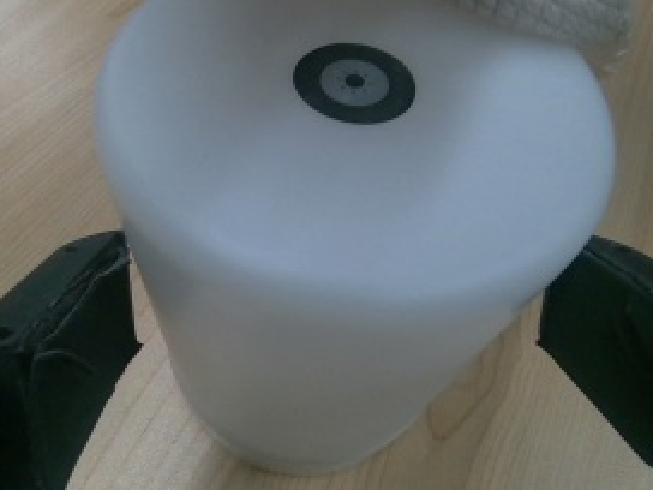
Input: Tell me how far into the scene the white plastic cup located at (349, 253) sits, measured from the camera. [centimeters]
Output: 5.7
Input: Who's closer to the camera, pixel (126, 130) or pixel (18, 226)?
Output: pixel (126, 130)
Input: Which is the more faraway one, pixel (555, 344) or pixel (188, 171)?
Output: pixel (555, 344)
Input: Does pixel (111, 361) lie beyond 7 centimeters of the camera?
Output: Yes
